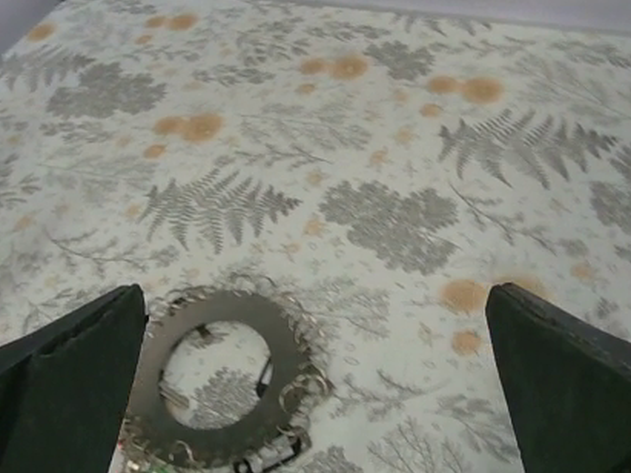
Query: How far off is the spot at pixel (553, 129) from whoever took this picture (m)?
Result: It's roughly 0.541 meters from the lens.
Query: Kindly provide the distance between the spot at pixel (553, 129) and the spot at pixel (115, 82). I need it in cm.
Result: Roughly 49.6 centimeters.
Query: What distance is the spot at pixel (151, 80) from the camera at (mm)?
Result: Maybe 703 millimeters.
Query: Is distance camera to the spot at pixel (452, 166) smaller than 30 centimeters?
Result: No
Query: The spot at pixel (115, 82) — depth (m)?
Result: Estimated at 0.717 meters.
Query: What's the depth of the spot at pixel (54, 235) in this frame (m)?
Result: The depth is 0.577 meters.
